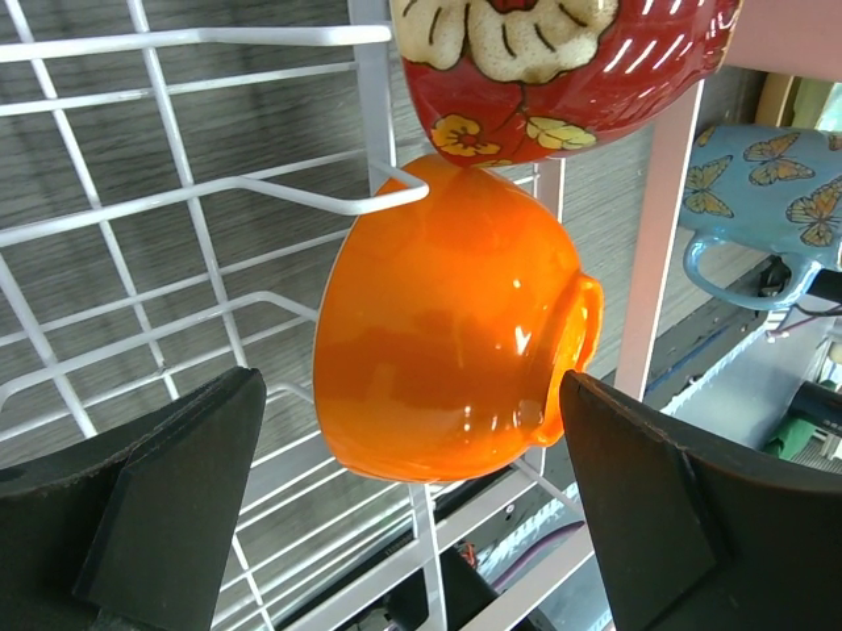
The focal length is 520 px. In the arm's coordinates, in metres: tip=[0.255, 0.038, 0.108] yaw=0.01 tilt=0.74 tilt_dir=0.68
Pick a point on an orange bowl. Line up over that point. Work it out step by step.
Orange bowl: pixel (461, 305)
Going straight down, the gripper lands at: (410, 381)
Error right in the image ≈ 0.009 m
Error up in the image ≈ 0.025 m
Image right, in the arm's axes = (cos(yaw), sin(yaw)) = (cos(0.01), sin(0.01)) = (1.000, 0.010)
Image up, in the arm's axes = (-sin(yaw), cos(yaw)) = (-0.010, 1.000)
Move = error right × image right + error up × image up = 0.009 × (1.000, 0.010) + 0.025 × (-0.010, 1.000) = (0.009, 0.025) m
Goal = tip + move = (0.255, 0.038) + (0.009, 0.025) = (0.264, 0.063) m
Distance to move = √(0.009² + 0.025²) = 0.027 m
Already lined up (within 0.02 m)? 0.027 ≥ 0.02, so no
